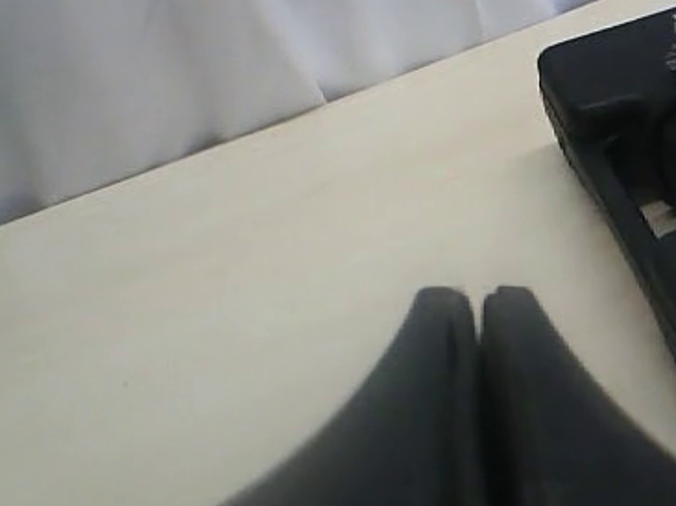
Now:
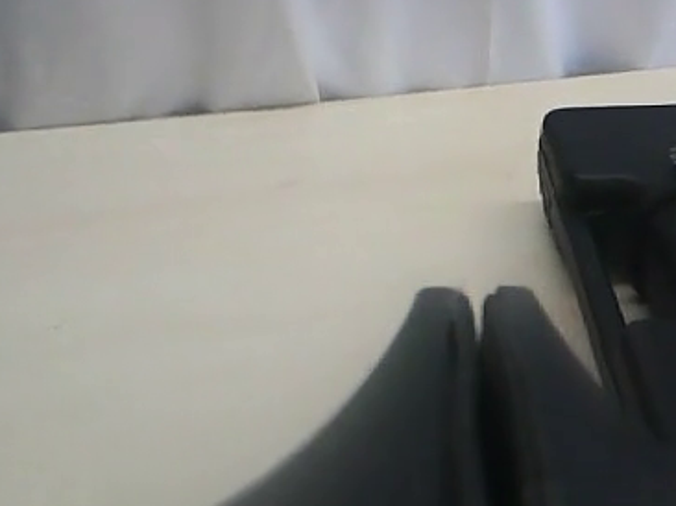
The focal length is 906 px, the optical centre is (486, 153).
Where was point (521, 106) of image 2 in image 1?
[521, 54]
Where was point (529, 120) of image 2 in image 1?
[530, 66]
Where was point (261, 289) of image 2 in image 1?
[306, 297]
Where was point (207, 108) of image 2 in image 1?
[220, 137]
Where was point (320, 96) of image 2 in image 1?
[325, 97]
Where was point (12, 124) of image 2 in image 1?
[42, 203]
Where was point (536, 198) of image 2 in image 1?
[551, 141]
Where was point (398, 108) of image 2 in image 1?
[402, 88]
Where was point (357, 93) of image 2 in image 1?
[359, 84]
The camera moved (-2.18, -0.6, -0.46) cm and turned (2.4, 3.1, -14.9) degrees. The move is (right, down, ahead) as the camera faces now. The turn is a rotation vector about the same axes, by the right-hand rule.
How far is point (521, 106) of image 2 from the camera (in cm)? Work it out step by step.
Match in image 1: (521, 54)
Lens distortion: small
Corrected for the turn = (521, 54) rotated by (-2.4, -3.1, 14.9) degrees = (492, 98)
Shift in x = 492 - 521 = -29 px
Pixels from centre = 492 - 486 = 6 px
Depth = (focal length · move right - pixels from centre · move ahead) / shift = (906 · (-2.18) - 6 · (-0.46)) / (-29) = (-1975.08 - (-2.76)) / (-29) = -1972.32 / (-29) = 68.0 cm
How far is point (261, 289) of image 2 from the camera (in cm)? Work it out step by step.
Match in image 1: (306, 297)
Lens distortion: small
Corrected for the turn = (306, 297) rotated by (-2.4, -3.1, 14.9) degrees = (217, 279)
Shift in x = 217 - 261 = -44 px
Pixels from centre = 217 - 486 = -269 px
Depth = (focal length · move right - pixels from centre · move ahead) / shift = (906 · (-2.18) - (-269) · (-0.46)) / (-44) = (-1975.08 - 123.74) / (-44) = -2098.82 / (-44) = 47.7 cm
